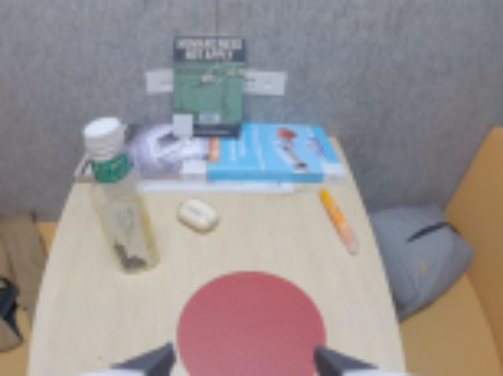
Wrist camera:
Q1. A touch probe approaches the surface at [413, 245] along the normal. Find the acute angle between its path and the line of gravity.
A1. ~12 degrees.

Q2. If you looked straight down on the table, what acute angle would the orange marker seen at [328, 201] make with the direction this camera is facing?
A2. ~18 degrees.

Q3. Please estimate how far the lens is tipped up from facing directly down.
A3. ~51 degrees.

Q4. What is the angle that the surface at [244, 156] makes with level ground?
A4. ~1 degree.

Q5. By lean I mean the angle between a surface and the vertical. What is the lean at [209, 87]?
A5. ~18 degrees.

